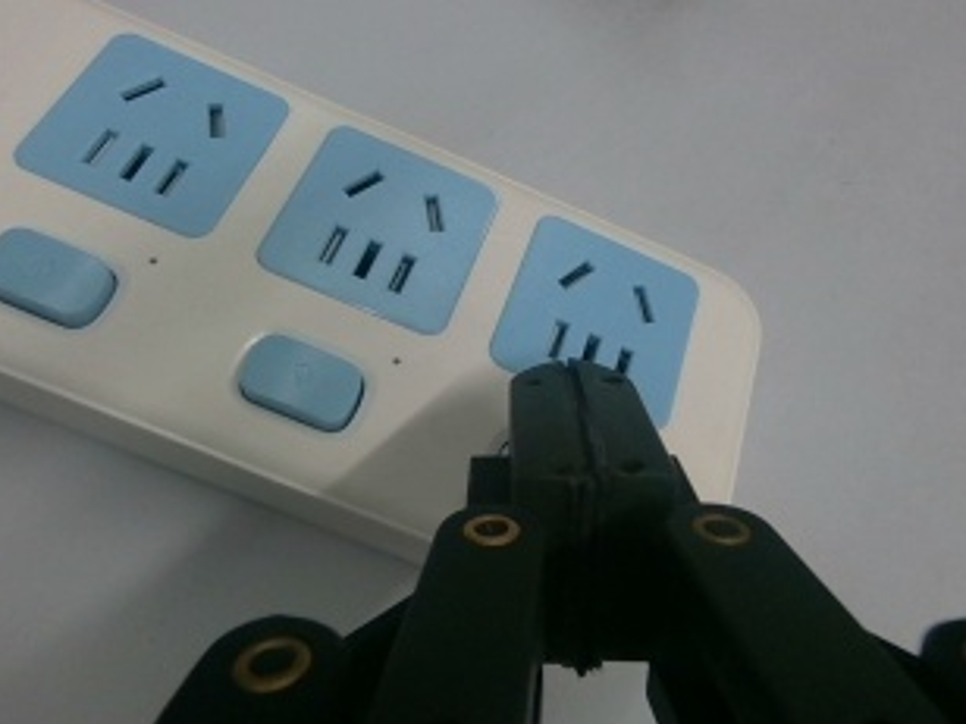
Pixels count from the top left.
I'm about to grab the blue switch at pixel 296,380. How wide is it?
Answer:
0.5 inches
